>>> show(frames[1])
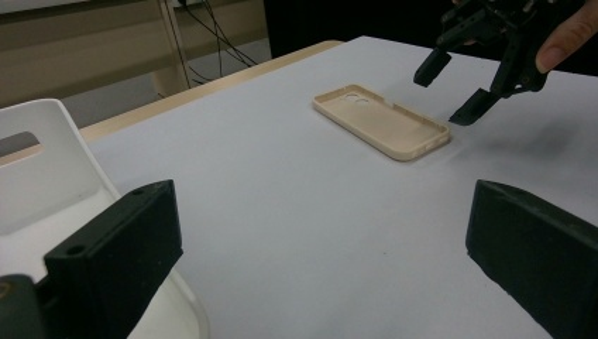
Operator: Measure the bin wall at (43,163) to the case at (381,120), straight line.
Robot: 351 millimeters
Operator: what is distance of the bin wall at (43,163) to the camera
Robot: 267 millimeters
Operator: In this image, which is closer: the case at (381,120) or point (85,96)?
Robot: the case at (381,120)
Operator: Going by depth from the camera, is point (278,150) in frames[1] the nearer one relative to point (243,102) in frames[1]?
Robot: yes
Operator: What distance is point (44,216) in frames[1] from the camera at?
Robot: 280 millimeters
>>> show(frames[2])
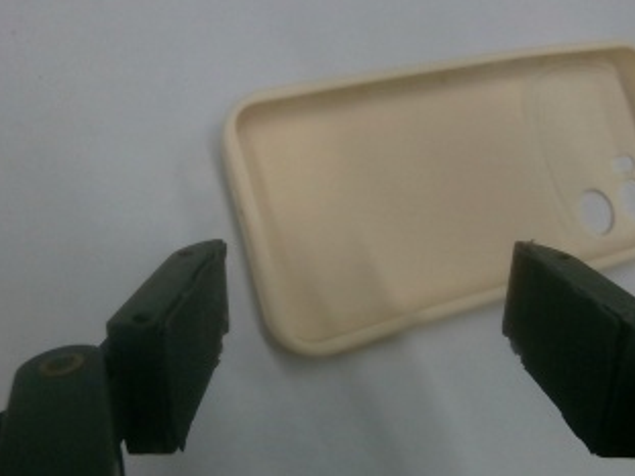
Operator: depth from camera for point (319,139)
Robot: 150 millimeters
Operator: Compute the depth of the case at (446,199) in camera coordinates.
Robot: 155 millimeters
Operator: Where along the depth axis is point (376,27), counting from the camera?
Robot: 161 millimeters
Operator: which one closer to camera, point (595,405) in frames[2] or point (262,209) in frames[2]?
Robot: point (595,405) in frames[2]
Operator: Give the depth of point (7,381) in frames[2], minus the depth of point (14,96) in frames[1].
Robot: -1216 millimeters
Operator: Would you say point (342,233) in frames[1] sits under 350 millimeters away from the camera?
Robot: yes
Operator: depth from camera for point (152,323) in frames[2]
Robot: 65 millimeters
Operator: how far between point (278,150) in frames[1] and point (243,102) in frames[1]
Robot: 140 millimeters
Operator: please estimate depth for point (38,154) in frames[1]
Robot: 263 millimeters
